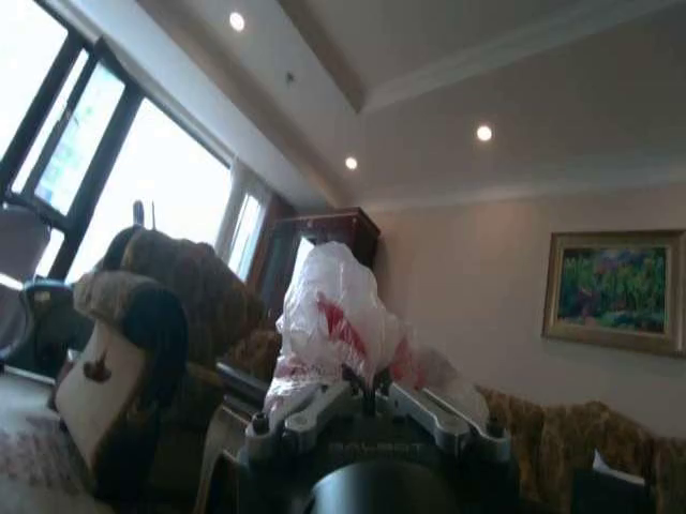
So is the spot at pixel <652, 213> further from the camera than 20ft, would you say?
No
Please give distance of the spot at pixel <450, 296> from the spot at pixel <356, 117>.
Approximately 5.0ft
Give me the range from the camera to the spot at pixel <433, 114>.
Approximately 9.6ft
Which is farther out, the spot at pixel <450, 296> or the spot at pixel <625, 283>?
The spot at pixel <450, 296>
